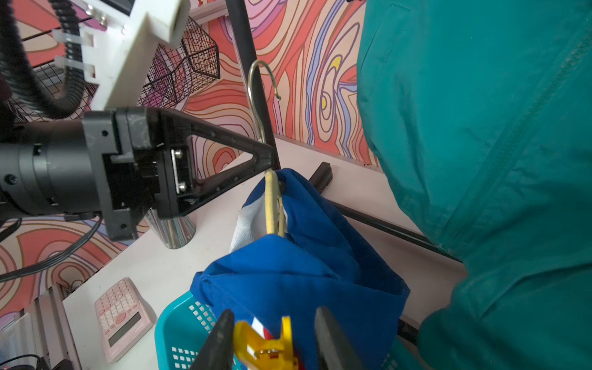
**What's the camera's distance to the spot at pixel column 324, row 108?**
68.3 cm

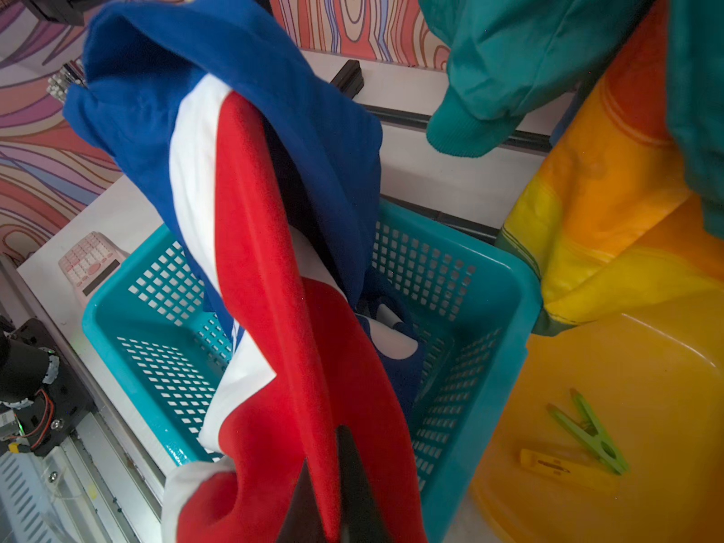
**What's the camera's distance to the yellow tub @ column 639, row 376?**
30.1 cm

